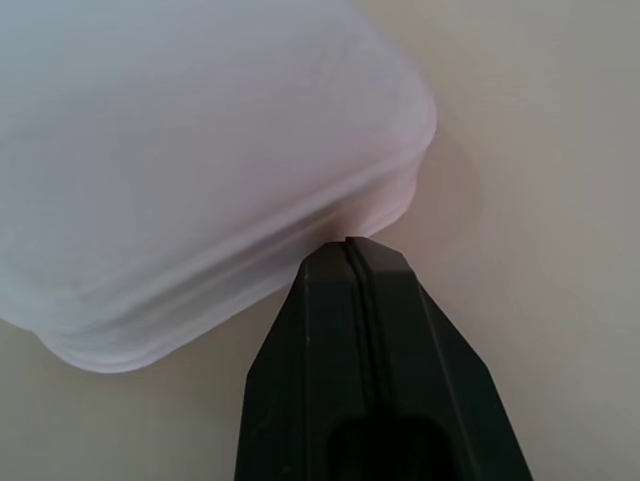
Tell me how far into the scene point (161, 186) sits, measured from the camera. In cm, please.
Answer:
about 7.9 cm
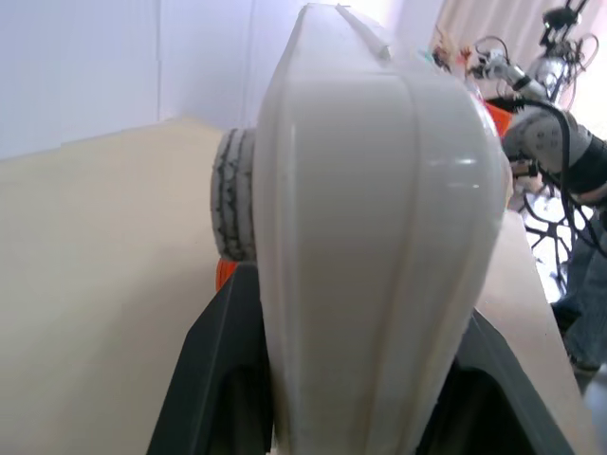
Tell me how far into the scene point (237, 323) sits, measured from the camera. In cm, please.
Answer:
about 6.3 cm
